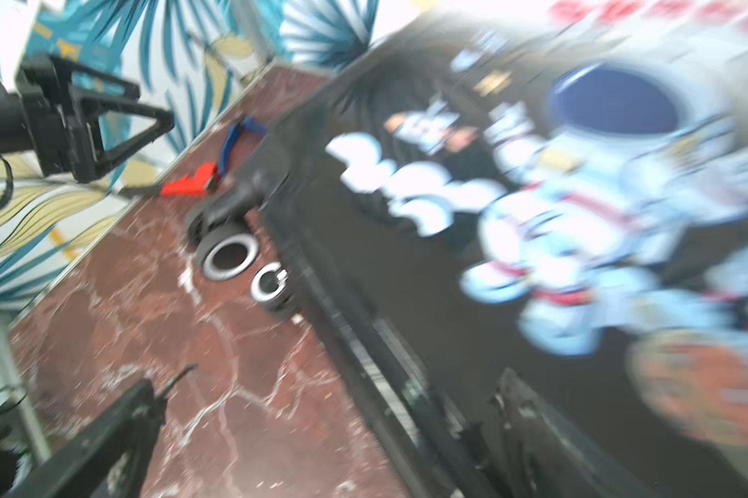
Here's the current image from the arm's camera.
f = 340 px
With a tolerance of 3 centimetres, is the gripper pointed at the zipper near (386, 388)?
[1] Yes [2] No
2
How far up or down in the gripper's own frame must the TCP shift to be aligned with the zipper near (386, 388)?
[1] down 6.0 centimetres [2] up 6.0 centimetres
1
